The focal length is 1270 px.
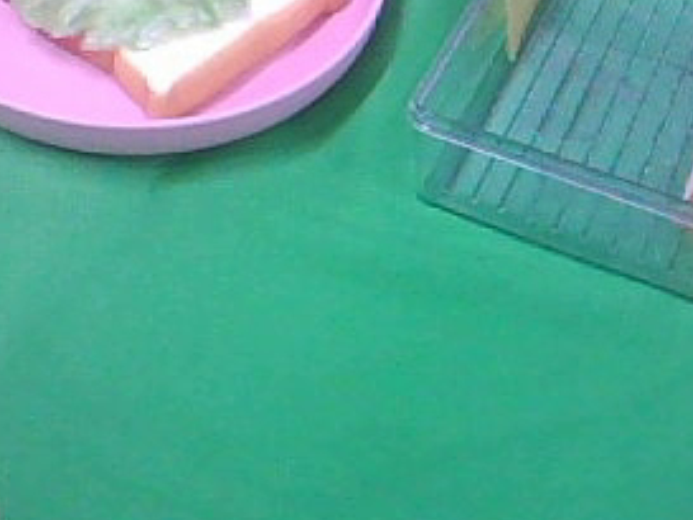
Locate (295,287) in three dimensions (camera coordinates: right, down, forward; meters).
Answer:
(-0.018, 0.010, 0.447)

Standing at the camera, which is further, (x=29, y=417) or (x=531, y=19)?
(x=531, y=19)

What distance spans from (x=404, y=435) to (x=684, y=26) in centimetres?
24.6

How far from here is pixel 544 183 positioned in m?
0.47

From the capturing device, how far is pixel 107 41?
49.1cm

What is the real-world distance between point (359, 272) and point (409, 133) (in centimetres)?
7.5

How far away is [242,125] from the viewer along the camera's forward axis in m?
0.47

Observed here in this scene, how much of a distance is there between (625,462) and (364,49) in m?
0.21

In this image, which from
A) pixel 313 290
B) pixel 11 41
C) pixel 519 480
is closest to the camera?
pixel 519 480

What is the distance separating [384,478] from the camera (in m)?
0.40

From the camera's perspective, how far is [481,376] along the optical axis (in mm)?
428

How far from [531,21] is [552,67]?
3.0 cm

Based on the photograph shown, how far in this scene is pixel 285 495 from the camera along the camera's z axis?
39.6 cm

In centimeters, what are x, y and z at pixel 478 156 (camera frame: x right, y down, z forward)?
(5.0, -4.0, 48.1)

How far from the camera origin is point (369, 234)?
18.31 inches

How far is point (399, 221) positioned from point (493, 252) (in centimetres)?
3.7

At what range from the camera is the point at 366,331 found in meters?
0.44

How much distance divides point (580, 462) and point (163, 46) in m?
0.22

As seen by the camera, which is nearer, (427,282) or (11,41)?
(427,282)

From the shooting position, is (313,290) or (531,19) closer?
(313,290)

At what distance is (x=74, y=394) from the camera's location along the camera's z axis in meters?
0.41

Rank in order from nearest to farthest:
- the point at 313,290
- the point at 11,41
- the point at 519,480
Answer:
1. the point at 519,480
2. the point at 313,290
3. the point at 11,41

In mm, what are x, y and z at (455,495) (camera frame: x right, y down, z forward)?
(34, 74, 399)
